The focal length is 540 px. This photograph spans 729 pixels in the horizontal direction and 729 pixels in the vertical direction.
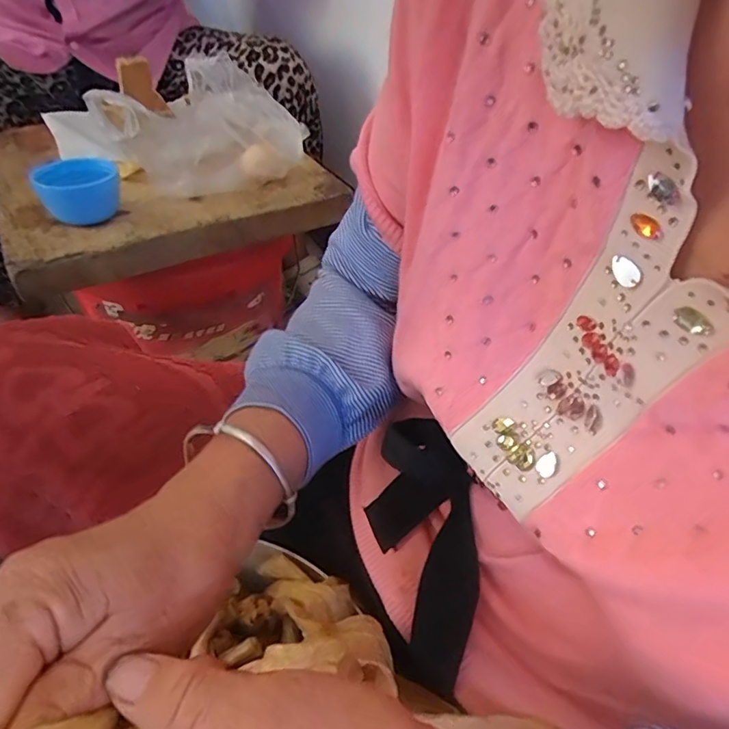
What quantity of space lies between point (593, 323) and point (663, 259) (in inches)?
1.33

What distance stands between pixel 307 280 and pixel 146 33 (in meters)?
0.674

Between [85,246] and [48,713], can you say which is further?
[85,246]

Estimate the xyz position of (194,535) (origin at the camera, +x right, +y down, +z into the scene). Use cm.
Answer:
(-6.7, 6.7, 21.1)

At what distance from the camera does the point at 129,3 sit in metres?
0.974

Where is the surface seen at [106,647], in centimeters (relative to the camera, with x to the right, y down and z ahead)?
(-8.6, 9.4, 17.8)

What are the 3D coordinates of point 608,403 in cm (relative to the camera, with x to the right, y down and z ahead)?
(9.0, 1.5, 19.8)

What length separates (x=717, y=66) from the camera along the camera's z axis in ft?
0.446

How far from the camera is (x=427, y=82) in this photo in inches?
8.49

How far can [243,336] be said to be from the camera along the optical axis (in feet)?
2.377

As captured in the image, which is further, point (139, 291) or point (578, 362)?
point (139, 291)

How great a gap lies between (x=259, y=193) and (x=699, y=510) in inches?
22.54

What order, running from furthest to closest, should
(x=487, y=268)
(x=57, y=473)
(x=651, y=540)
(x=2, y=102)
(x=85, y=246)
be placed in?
(x=2, y=102)
(x=85, y=246)
(x=57, y=473)
(x=487, y=268)
(x=651, y=540)

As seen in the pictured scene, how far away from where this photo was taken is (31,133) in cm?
74.3

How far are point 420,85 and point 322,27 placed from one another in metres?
1.148

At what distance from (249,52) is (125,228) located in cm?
51.1

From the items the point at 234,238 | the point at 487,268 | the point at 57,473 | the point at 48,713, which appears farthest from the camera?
the point at 234,238

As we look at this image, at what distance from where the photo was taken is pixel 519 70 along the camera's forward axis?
18.6 centimetres

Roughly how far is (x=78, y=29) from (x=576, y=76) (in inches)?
46.10

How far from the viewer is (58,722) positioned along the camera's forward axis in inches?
6.37

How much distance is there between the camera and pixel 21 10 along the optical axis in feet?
2.928

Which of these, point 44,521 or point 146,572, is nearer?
point 146,572

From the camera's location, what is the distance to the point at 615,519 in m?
0.196
